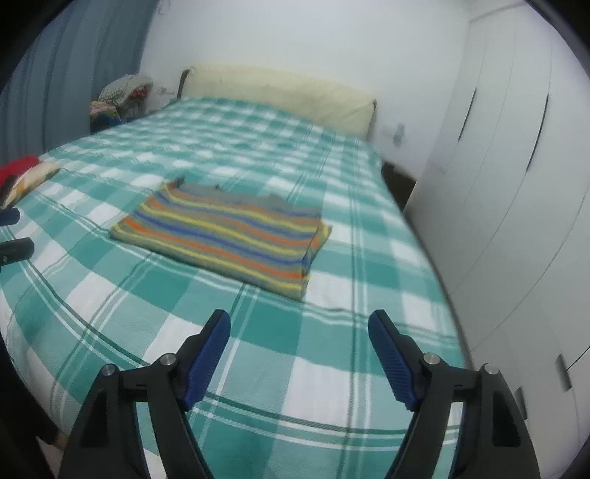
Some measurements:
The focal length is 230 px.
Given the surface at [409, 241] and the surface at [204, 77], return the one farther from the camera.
the surface at [204, 77]
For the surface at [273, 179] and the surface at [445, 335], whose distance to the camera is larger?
the surface at [273, 179]
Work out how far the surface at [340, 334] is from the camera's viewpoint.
around 305 mm
